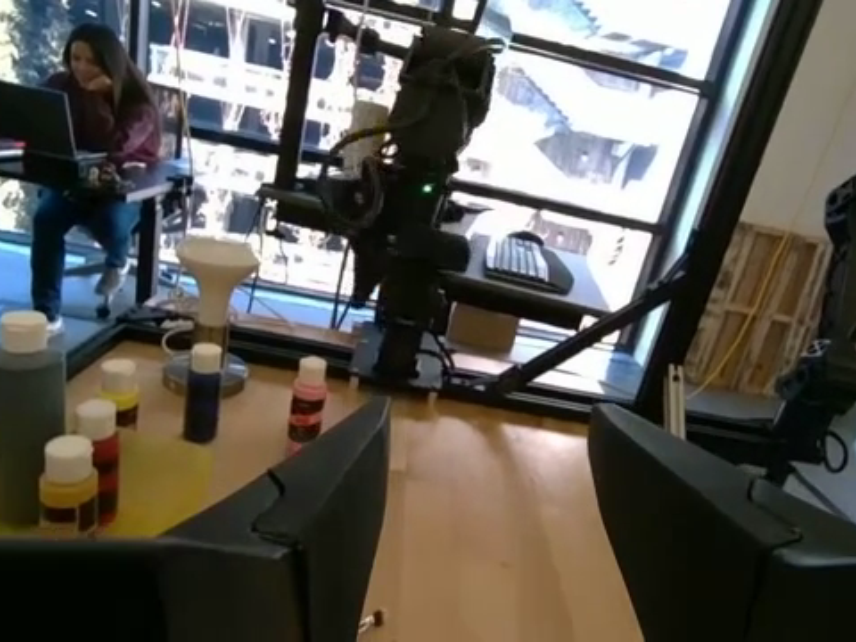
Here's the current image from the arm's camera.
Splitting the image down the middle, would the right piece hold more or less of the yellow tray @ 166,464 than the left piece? Less
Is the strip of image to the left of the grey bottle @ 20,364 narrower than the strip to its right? Yes
